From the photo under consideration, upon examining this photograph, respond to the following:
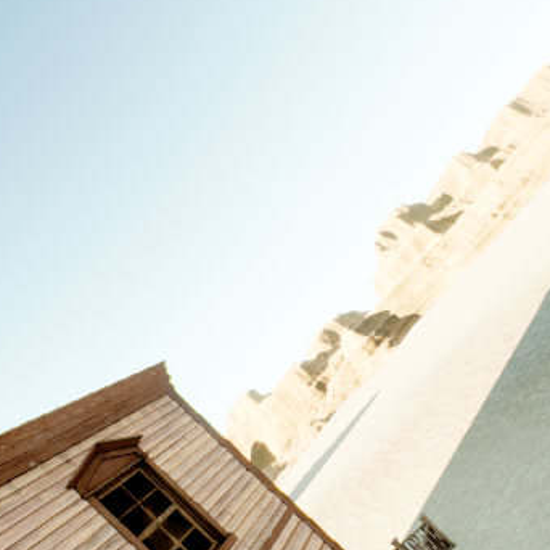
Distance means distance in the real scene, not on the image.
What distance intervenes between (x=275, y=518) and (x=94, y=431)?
315cm

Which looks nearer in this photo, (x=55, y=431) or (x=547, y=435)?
(x=55, y=431)

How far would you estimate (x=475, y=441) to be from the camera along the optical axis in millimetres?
15085

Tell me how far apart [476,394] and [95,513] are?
1640 centimetres

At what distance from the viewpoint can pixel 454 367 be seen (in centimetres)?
2785

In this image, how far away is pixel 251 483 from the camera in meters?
8.52

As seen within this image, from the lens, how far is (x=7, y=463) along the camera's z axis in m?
6.34

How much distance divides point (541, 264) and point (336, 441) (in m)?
31.2

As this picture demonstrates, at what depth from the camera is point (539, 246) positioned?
35.7 m

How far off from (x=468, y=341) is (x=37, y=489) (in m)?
28.3

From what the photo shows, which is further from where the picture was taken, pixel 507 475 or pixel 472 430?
pixel 472 430

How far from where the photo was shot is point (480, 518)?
10.8m

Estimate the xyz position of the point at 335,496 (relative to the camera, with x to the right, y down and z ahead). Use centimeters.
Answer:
(361, 1296, 2876)

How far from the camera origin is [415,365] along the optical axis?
4453 cm

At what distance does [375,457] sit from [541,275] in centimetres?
1365

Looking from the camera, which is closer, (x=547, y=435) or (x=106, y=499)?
(x=106, y=499)

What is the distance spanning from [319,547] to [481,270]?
2386 inches

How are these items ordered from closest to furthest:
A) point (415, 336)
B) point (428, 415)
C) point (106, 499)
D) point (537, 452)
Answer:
point (106, 499) < point (537, 452) < point (428, 415) < point (415, 336)

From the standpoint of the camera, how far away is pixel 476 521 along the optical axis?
1077cm

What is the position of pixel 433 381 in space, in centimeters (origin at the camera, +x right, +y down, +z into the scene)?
(984, 661, 3010)

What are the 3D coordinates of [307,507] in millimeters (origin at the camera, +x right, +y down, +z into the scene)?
(2414, 16218, 34439)

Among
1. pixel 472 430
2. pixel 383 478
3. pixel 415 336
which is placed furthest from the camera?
pixel 415 336

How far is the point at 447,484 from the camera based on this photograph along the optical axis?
14221 millimetres
